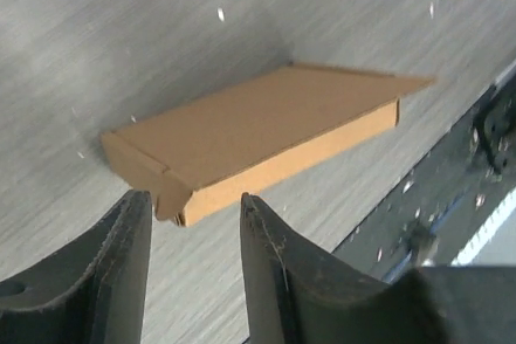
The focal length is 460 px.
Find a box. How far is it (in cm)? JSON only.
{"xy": [222, 146], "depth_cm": 19.6}
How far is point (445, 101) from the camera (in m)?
0.375
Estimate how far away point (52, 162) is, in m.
0.239
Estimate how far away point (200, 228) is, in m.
0.286
